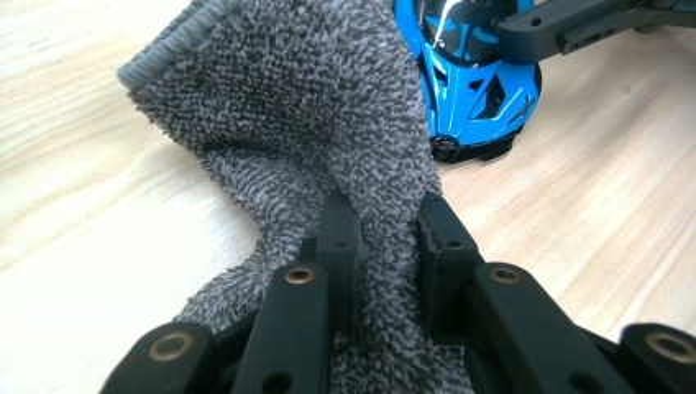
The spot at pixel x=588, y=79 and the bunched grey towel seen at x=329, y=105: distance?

0.166 metres

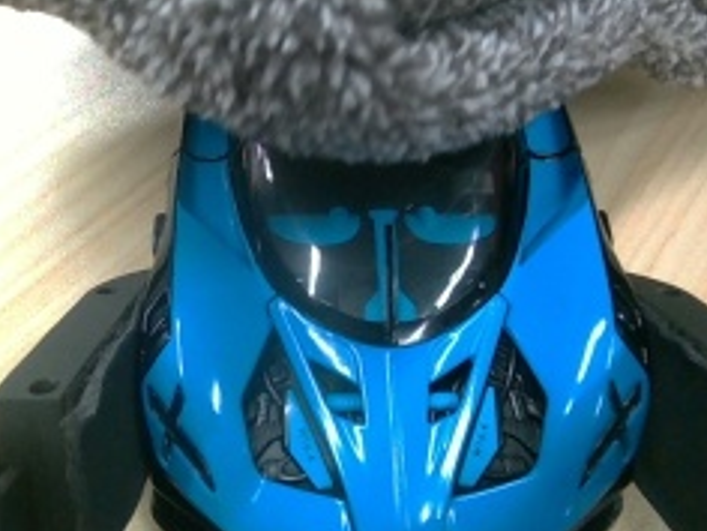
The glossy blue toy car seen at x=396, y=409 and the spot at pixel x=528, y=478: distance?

0.016 metres

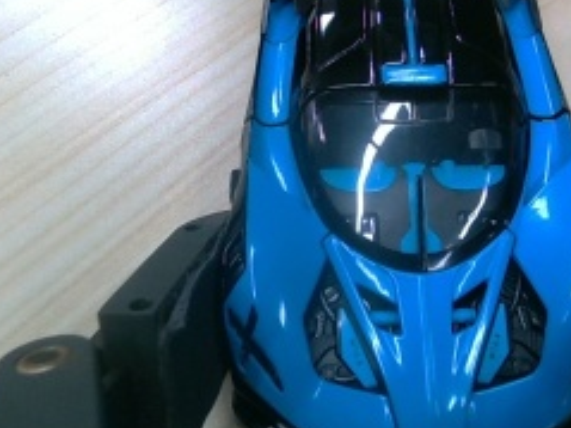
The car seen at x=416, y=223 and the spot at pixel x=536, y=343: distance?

0.024 metres

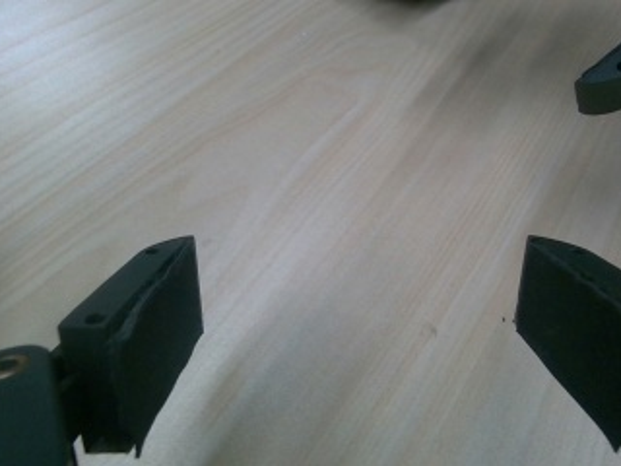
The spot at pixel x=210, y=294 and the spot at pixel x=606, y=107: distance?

0.144 metres

